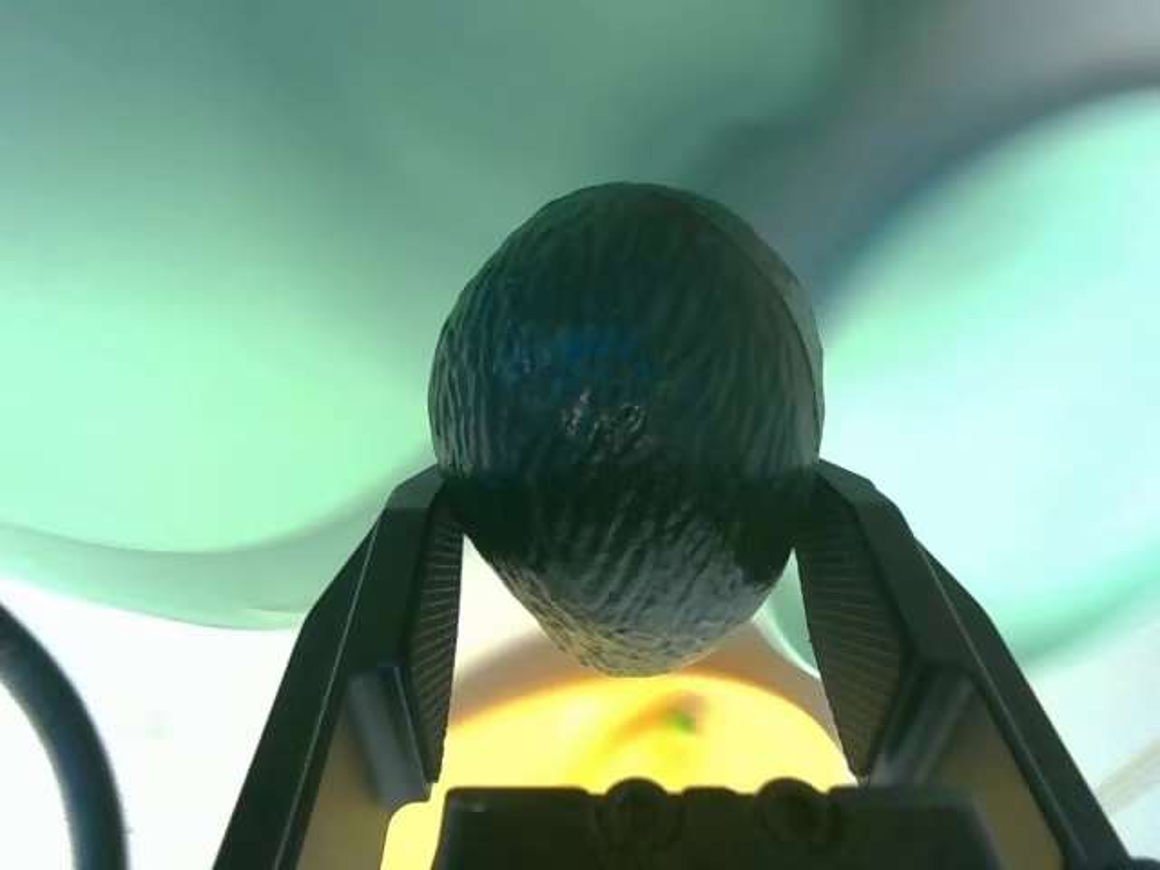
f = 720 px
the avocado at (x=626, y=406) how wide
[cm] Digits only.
6.1

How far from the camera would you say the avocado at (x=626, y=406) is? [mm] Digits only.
87

